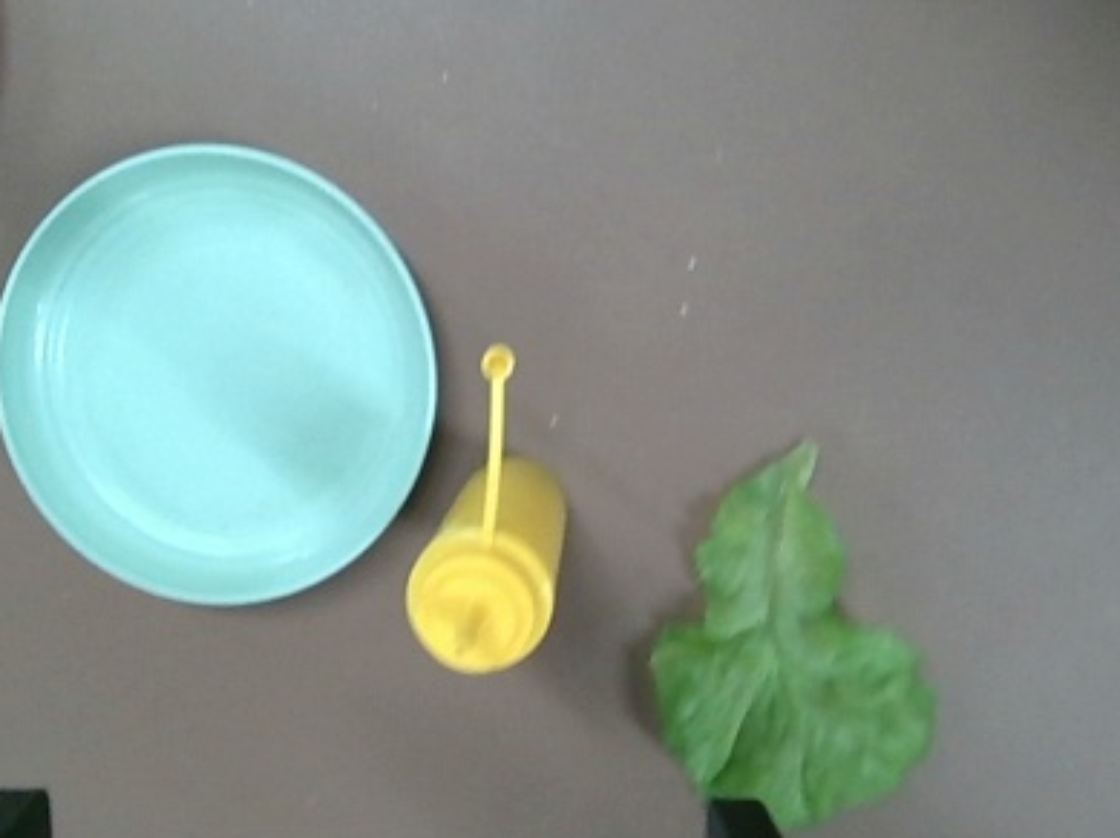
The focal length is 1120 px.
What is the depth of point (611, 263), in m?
0.481
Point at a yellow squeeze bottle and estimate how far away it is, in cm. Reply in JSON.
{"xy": [485, 583], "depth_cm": 34.8}
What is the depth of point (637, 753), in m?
0.509
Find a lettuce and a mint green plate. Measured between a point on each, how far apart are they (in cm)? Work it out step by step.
Lettuce: at (796, 706), depth ≈ 48.5 cm
Mint green plate: at (214, 352), depth ≈ 49.7 cm
Offset across the image ≈ 29.9 cm
Depth offset = 49.7 − 48.5 = 1.2 cm
Distance = √(offset across the image² + depth offset²) = √(29.9² + 1.2²) = 29.9 cm
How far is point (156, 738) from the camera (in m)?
0.535
